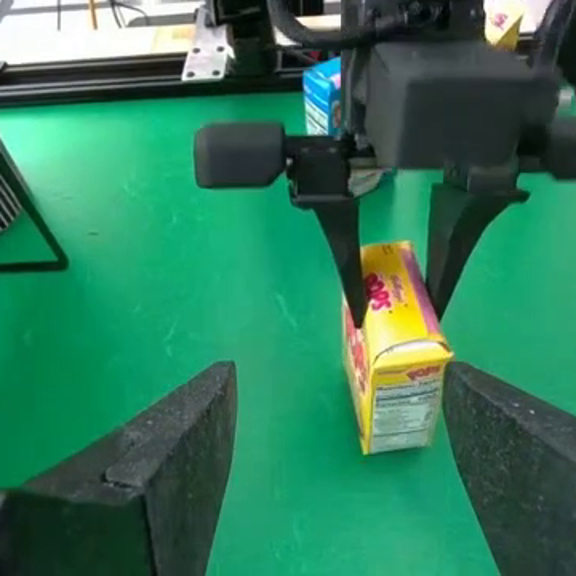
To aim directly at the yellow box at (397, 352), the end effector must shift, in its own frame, down.
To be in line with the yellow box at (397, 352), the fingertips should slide 38 mm to the right.
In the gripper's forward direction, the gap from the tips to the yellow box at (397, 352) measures 122 mm.
